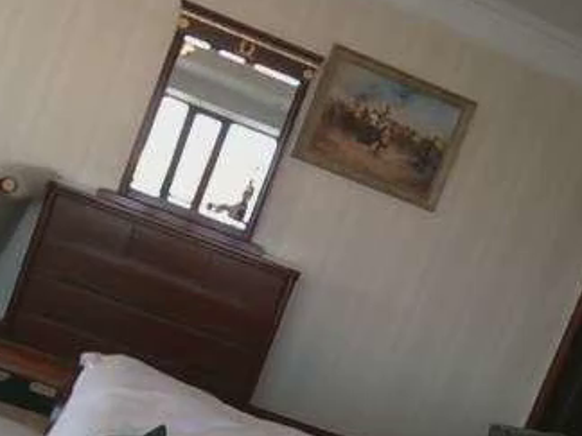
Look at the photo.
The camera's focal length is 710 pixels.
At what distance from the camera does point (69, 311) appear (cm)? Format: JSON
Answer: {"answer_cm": 308.4}
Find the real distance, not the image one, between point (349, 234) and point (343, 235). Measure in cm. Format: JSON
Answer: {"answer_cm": 3.0}
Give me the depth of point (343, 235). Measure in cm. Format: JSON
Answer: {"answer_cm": 368.7}
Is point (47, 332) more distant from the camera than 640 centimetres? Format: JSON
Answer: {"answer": false}
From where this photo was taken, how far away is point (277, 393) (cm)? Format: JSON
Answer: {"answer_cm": 367.7}
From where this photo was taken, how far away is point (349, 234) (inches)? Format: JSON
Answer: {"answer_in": 145.3}
